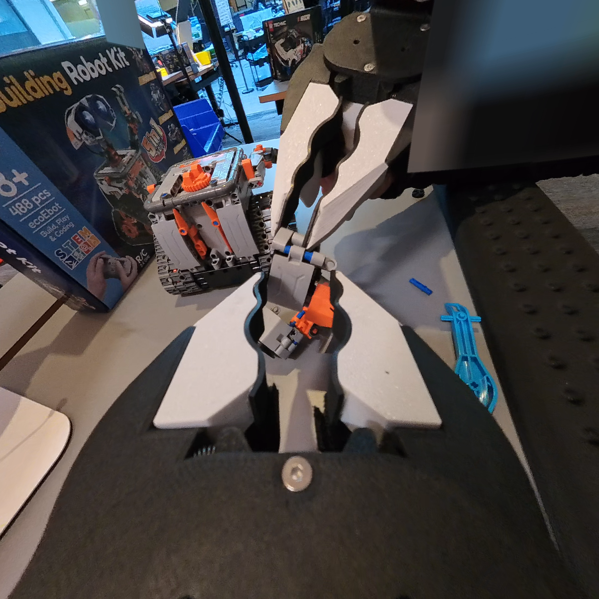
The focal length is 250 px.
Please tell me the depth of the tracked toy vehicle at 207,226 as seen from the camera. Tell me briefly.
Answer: 25.1 cm, roughly.
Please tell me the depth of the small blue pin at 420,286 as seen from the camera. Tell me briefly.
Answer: 24.1 cm, roughly.
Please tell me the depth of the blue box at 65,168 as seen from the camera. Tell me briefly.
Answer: 26.4 cm, roughly.
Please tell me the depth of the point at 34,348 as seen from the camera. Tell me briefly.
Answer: 30.4 cm, roughly.
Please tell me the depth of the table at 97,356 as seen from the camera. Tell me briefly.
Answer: 27.5 cm, roughly.
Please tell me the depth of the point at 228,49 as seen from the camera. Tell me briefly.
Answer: 417.0 cm, roughly.
